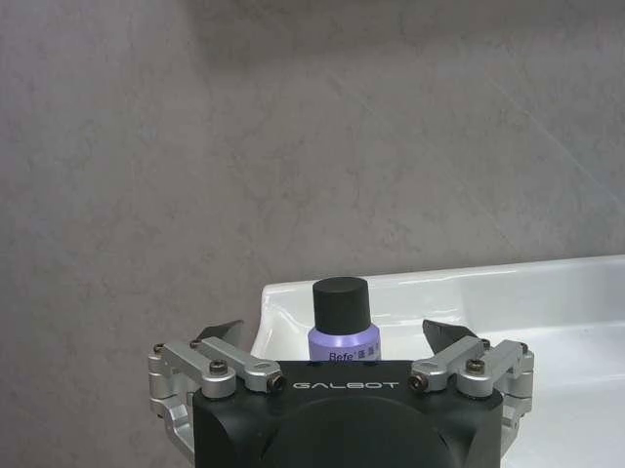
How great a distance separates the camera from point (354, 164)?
0.42m

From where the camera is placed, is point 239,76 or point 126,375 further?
point 126,375

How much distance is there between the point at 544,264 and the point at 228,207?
1.173 ft

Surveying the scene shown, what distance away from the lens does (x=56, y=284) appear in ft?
1.55

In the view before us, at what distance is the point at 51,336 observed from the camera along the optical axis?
1.592 feet

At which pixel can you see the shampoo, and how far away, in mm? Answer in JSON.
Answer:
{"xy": [343, 324], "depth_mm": 221}

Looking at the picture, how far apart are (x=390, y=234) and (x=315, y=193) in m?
0.10

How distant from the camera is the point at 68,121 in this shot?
17.17 inches

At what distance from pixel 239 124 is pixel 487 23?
0.921 feet

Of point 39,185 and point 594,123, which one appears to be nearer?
point 594,123

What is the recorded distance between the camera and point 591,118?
1.330 feet

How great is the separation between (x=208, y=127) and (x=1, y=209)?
0.28 m

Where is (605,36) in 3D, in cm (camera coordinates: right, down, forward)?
(30.1, -20.8, 39.1)

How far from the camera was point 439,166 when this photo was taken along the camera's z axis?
1.381 ft

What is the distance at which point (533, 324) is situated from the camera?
40.8 centimetres

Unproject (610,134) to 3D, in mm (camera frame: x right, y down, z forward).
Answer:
(319, -112, 407)

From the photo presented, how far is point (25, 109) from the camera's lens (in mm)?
437

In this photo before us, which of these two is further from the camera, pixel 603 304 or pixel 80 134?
pixel 80 134
